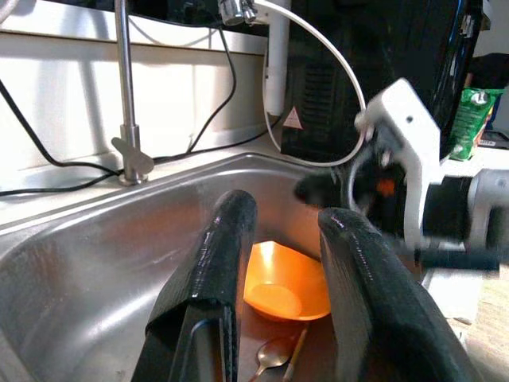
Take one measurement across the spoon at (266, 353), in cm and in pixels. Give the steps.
Real size ≈ 3.2 cm
Endpoints: (262, 345), (274, 366)
Size in pixels = √((274 - 262)² + (366 - 345)²) = 24 px
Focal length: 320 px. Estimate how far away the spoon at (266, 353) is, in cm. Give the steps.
Depth = focal length × real size / size in pixels = 320 × 3.2 / 24 = 42.7 cm
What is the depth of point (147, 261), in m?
0.51
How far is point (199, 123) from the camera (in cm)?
68.5
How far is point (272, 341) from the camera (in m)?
0.48
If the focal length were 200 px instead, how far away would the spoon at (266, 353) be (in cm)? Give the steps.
Depth = focal length × real size / size in pixels = 200 × 3.2 / 24 = 26.7 cm
